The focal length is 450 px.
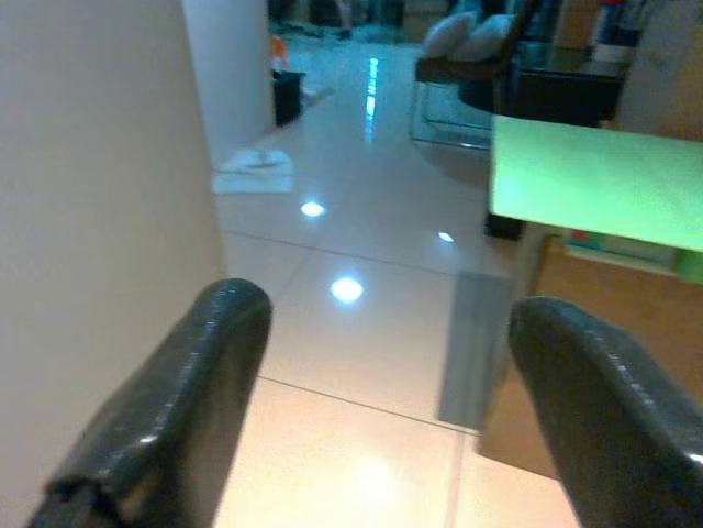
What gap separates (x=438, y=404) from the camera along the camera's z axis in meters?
0.96

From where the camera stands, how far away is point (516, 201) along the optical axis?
56.5cm

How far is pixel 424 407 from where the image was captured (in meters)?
0.95

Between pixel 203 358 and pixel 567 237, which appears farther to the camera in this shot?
pixel 567 237

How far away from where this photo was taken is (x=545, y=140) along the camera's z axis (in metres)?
0.79

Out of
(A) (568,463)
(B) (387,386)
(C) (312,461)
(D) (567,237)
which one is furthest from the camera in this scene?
(B) (387,386)

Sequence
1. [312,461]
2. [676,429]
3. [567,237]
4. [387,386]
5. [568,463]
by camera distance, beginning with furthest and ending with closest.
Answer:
[387,386], [312,461], [567,237], [568,463], [676,429]

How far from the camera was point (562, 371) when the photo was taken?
3.23 inches

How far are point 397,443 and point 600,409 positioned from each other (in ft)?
2.89

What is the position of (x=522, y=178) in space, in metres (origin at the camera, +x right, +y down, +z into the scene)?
(0.233, -0.121, 0.629)

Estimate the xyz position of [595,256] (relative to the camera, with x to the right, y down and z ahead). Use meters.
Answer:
(0.301, -0.009, 0.560)

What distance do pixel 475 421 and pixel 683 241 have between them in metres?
0.57

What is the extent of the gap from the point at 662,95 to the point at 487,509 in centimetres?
84.8

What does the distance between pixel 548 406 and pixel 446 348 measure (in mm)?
1029

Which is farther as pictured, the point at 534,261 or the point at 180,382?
the point at 534,261

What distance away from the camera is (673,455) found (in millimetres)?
57

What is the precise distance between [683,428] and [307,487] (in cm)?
85.2

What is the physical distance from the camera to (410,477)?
0.83 m

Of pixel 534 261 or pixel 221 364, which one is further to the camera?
pixel 534 261

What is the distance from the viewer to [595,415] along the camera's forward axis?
0.07 meters

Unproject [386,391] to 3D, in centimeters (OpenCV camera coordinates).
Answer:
(6.3, 27.9, 98.0)

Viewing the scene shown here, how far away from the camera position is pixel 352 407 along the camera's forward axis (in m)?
0.94

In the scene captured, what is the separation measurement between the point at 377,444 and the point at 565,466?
86.1 centimetres
